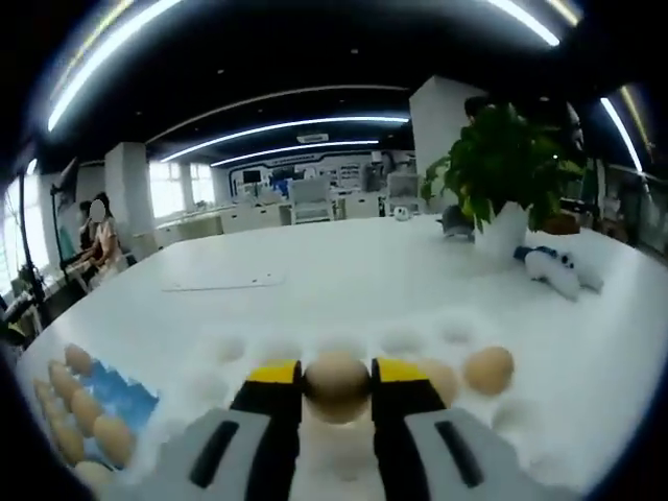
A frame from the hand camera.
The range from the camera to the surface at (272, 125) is 398.0 cm.
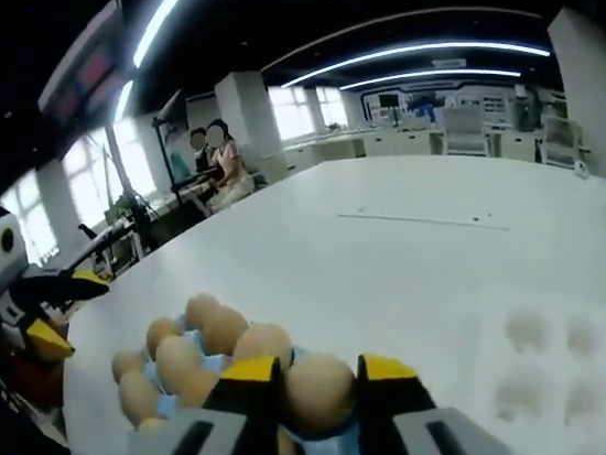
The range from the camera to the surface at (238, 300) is 25.7 cm.
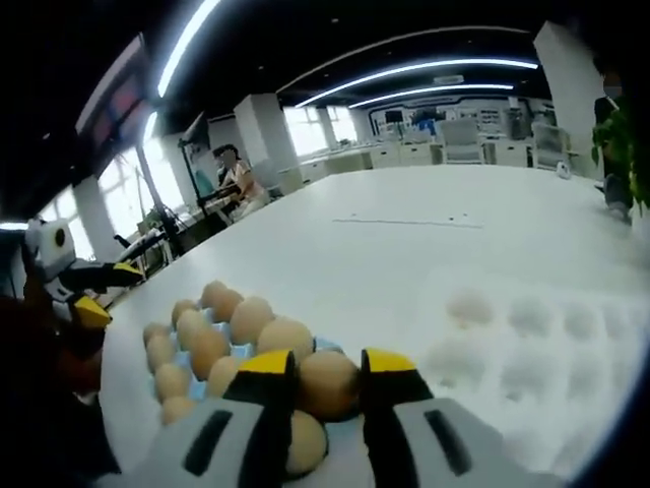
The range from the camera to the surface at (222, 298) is 19.5 cm.
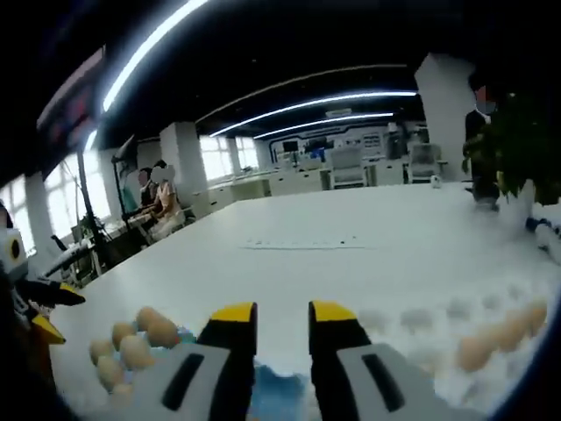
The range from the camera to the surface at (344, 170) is 227.4 cm.
